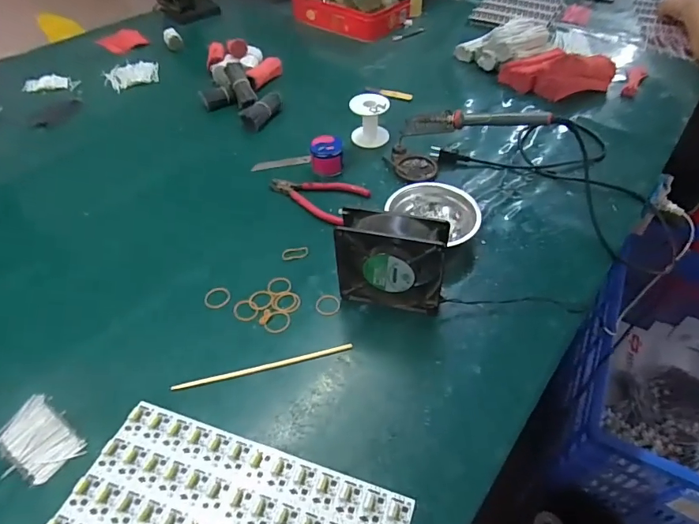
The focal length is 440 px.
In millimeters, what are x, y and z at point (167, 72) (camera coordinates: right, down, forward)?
(-371, -392, 943)

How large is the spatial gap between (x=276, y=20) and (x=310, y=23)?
115 mm

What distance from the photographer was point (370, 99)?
2.431ft

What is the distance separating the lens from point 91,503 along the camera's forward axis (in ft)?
1.33

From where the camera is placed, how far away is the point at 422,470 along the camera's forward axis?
1.338 ft

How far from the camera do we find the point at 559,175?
27.13 inches

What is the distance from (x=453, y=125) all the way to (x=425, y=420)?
423 millimetres

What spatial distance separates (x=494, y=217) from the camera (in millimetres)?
636

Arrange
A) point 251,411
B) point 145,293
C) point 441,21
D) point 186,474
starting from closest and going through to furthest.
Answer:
point 186,474 → point 251,411 → point 145,293 → point 441,21

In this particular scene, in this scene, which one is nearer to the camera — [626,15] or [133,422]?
[133,422]

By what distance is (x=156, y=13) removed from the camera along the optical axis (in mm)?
1129

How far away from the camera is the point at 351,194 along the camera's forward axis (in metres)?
0.68

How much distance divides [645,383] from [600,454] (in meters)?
0.52

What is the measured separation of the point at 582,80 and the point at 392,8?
18.40 inches

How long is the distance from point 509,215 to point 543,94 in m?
0.36

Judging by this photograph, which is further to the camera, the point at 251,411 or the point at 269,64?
the point at 269,64

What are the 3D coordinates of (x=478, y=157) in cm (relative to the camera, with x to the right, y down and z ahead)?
(21.8, -17.6, 73.0)

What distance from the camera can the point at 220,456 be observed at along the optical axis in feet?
1.40

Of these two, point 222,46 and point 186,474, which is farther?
point 222,46

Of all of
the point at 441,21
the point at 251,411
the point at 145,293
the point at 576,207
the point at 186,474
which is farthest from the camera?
the point at 441,21

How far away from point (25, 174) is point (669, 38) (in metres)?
1.38

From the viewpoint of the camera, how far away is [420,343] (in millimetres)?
500

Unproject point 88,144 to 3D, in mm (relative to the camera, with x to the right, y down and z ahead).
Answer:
(-426, -193, 762)
